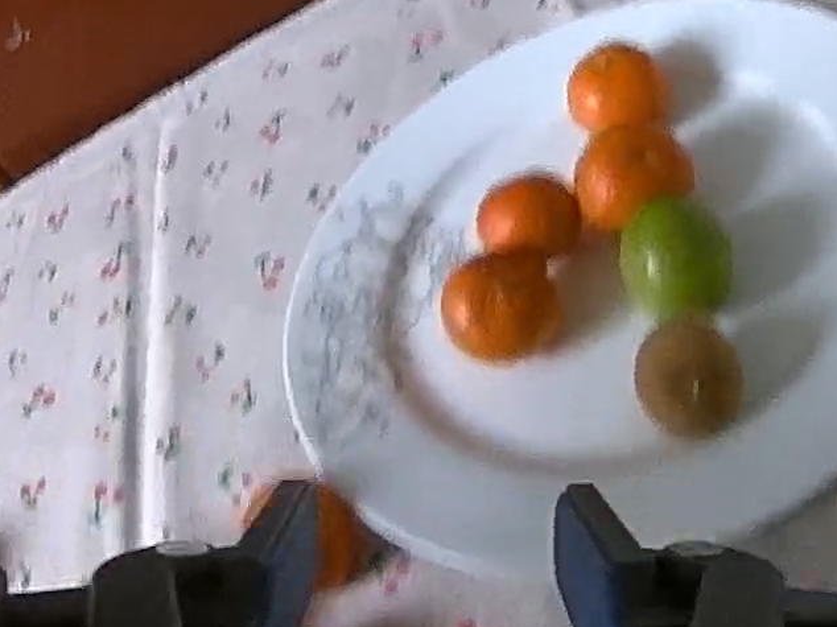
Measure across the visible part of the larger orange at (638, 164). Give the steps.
Real span: about 3.2 cm
Edge pixels: (577, 199), (678, 143)
Span in the image = sqrt((678 - 577)^2 + (199 - 143)^2) = 115 px
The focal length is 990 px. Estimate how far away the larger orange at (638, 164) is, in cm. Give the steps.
Depth = focal length * real span / span in the image = 990 * 3.2 / 115 = 27.5 cm
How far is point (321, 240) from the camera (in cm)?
32.2
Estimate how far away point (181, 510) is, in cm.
29.3
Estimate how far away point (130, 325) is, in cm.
36.5
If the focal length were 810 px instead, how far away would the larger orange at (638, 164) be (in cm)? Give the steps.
Depth = focal length * real span / span in the image = 810 * 3.2 / 115 = 22.5 cm
